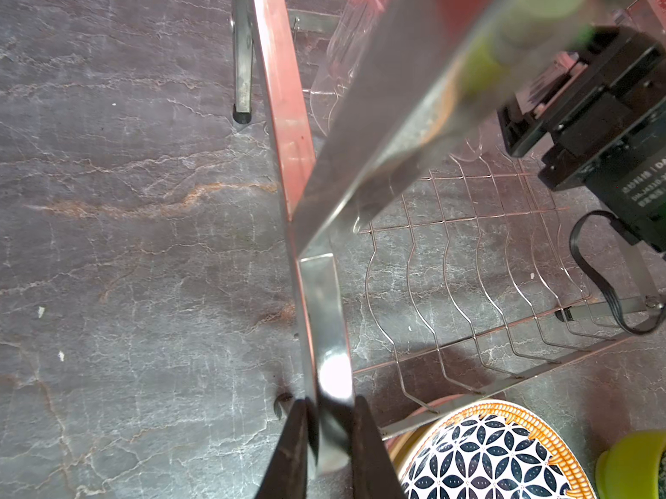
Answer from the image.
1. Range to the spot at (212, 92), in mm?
That's 255 mm.
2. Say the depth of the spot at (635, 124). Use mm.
That's 142 mm.
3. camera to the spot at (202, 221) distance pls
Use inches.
The spot at (202, 221) sits about 8.8 in away.
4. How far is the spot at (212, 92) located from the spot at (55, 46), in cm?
It's about 11.6 cm.
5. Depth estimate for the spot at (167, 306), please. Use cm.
I'd estimate 20.1 cm.
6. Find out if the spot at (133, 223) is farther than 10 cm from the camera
Yes
